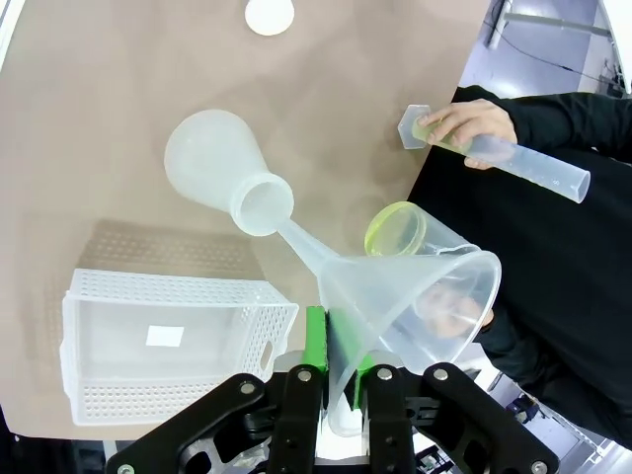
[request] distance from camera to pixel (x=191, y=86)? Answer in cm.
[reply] 33.6cm.
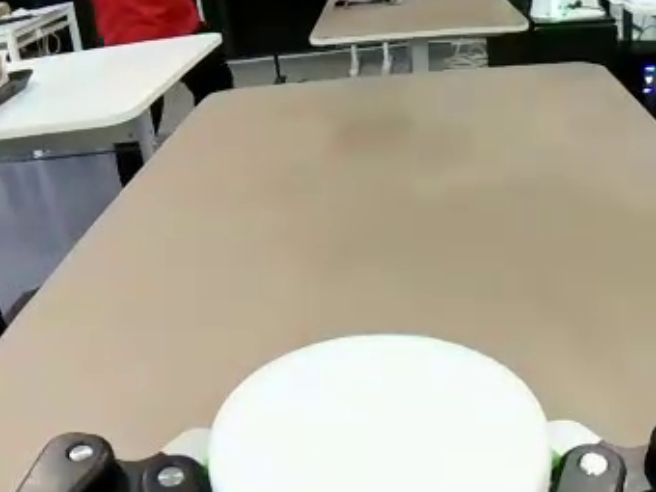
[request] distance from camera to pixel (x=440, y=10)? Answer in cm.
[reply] 202.6cm.
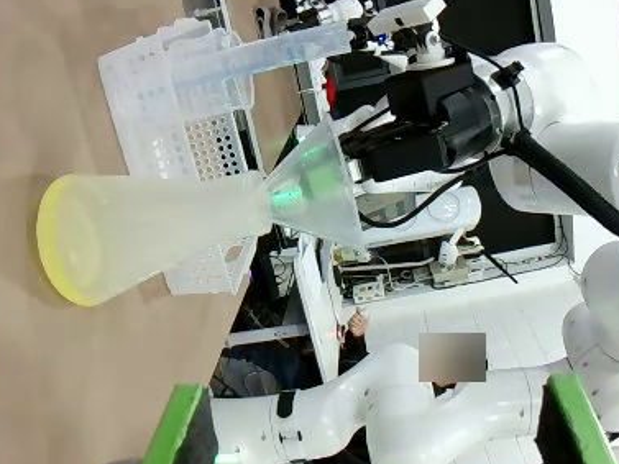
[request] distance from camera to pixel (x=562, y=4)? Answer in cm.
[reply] 384.2cm.
